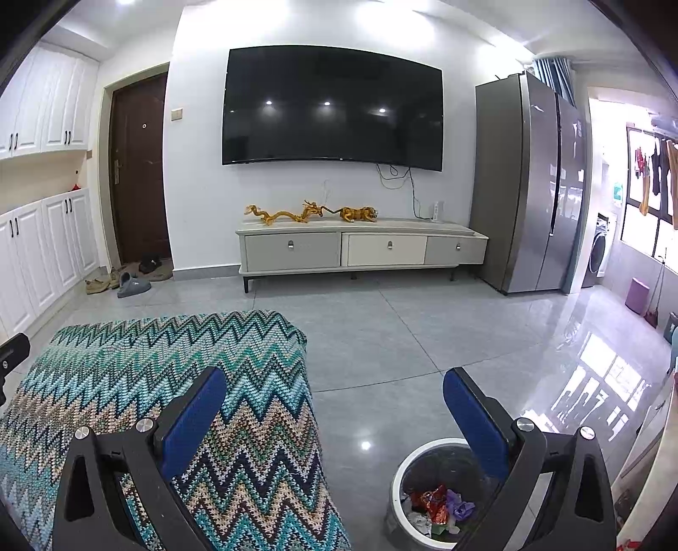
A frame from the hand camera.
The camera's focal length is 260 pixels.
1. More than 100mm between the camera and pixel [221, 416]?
Yes
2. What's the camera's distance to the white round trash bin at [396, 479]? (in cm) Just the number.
38.4
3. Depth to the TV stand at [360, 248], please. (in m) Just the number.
1.658
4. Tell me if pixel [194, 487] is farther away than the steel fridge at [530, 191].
No
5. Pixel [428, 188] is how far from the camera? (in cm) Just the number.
183.3
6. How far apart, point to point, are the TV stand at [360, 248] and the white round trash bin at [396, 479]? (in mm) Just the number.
1426
